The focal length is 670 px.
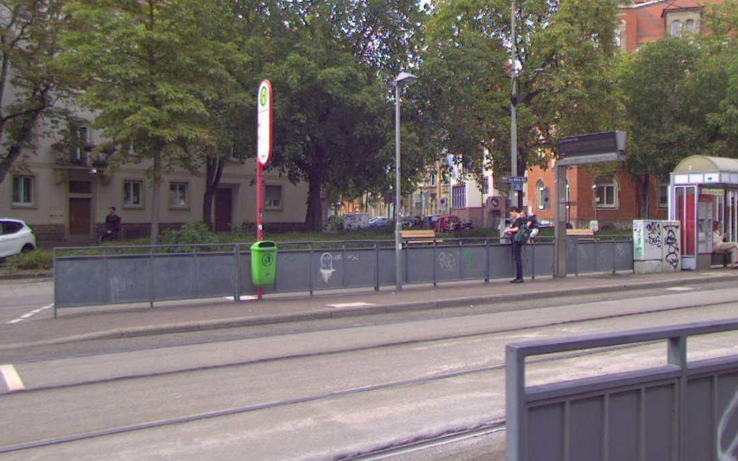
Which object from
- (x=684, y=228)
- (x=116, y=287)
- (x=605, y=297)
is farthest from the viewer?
(x=684, y=228)

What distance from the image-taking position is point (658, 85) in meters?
34.4

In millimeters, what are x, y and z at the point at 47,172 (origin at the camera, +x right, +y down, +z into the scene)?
(-16922, -2917, 35242)

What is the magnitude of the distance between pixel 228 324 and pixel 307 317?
115cm

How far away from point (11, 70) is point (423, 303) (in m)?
28.0

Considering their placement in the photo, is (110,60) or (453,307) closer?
(453,307)

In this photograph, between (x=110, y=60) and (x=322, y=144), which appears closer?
(x=110, y=60)

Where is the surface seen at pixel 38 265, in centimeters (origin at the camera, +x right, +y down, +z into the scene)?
(-860, 87, 1754)

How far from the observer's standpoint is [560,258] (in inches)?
621

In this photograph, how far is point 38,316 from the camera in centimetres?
940

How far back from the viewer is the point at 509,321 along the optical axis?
9412 millimetres

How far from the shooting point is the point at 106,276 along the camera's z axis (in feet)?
33.8

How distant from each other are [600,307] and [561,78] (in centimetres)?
2124

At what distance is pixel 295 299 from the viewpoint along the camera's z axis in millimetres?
10671

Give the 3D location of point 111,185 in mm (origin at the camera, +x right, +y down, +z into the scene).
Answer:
(-14692, -2480, 38235)

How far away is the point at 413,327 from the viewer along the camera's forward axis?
345 inches

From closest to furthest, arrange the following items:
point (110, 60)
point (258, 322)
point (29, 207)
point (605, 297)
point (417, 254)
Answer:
1. point (258, 322)
2. point (605, 297)
3. point (417, 254)
4. point (110, 60)
5. point (29, 207)

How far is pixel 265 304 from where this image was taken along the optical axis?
10.00 metres

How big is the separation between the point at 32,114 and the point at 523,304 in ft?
104

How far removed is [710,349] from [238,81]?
68.6 ft

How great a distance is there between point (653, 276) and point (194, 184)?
32.8 metres

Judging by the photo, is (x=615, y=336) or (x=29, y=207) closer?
(x=615, y=336)

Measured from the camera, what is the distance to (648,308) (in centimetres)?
1050
